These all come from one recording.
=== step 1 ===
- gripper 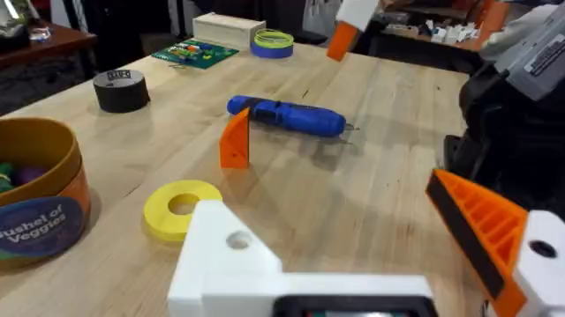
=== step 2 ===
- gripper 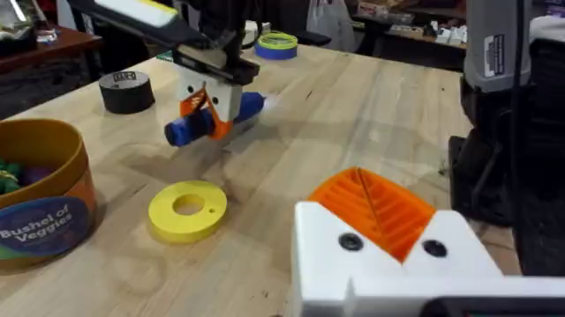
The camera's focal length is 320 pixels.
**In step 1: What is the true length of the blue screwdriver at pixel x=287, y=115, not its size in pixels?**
0.207 meters

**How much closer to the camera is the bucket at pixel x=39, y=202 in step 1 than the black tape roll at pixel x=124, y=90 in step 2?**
0.272 meters

